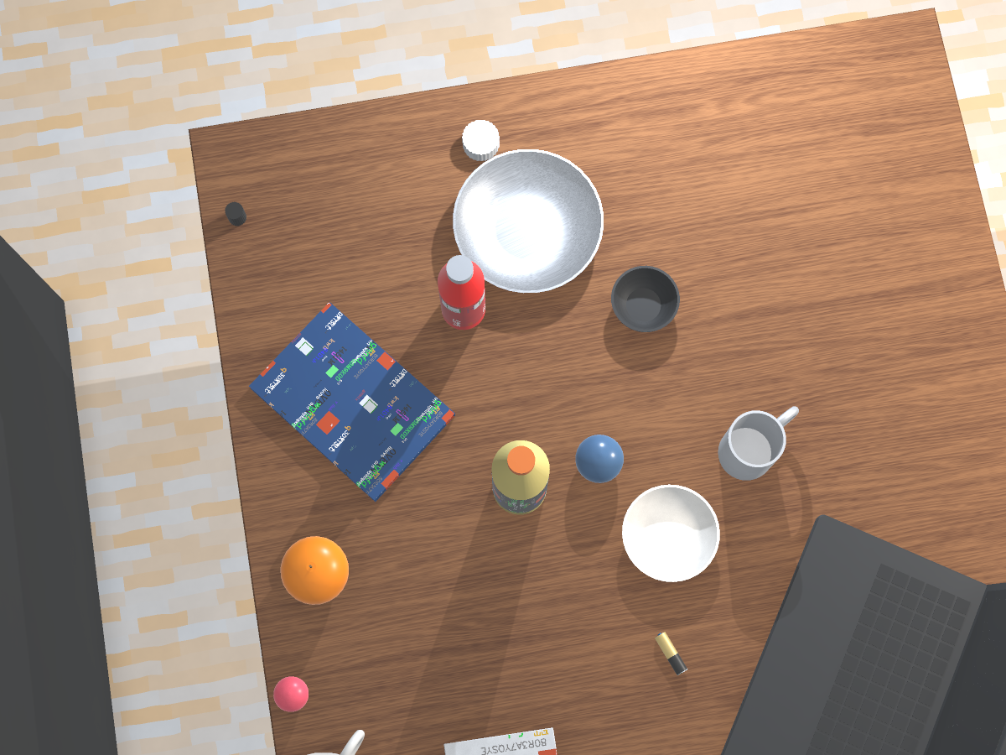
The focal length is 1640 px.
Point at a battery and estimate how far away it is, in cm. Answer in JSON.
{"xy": [671, 653], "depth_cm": 189.1}
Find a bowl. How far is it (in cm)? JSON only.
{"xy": [528, 221], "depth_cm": 201.8}
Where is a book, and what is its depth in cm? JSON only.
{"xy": [352, 401], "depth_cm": 195.7}
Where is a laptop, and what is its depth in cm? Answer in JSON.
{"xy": [877, 657], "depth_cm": 189.1}
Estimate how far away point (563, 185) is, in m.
2.018
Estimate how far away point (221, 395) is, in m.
2.628
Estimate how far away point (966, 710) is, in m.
1.807
